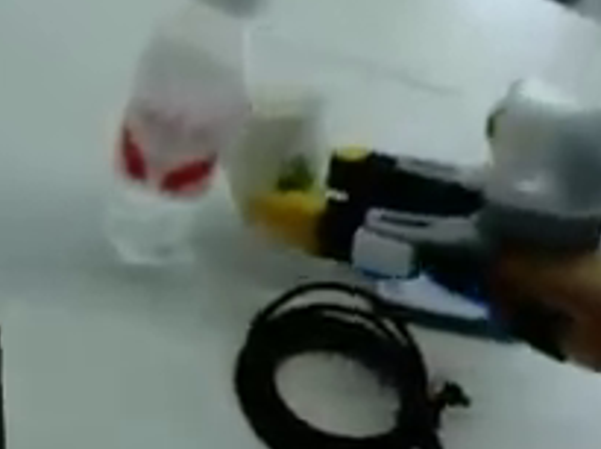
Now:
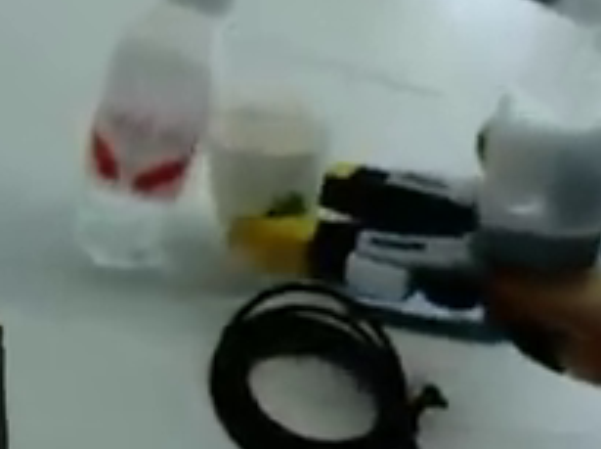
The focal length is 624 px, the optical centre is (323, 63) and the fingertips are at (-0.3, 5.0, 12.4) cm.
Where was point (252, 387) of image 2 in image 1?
[278, 384]
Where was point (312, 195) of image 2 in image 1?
[321, 176]
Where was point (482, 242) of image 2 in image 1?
[488, 220]
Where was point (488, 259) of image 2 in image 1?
[494, 237]
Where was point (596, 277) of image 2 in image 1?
out of view
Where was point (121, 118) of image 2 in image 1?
[152, 116]
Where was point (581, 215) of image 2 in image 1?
[587, 197]
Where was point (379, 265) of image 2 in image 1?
[385, 240]
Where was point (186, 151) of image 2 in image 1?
[213, 149]
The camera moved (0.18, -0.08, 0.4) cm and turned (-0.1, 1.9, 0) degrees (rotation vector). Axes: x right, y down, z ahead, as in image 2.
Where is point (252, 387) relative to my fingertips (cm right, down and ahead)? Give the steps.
In image 1: (278, 384)
Lens distortion: too large to triangulate
Estimated depth: about 28.3 cm
Right of the camera: about -3.5 cm
Down from the camera: about 16.3 cm
From the fingertips = (right, down, depth) - fingertips = (-3.5, 16.3, 28.3) - (-0.3, 5.0, 12.4) = (-3.2, 11.3, 15.9) cm
Between the fingers? no
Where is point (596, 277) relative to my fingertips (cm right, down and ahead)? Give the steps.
In image 1: out of view, so can't triangulate
Estimated depth: about 27.1 cm
Right of the camera: about 13.3 cm
Down from the camera: about 10.4 cm
From the fingertips = (right, down, depth) - fingertips = (13.3, 10.4, 27.1) - (-0.3, 5.0, 12.4) = (13.6, 5.4, 14.7) cm
Between the fingers? no
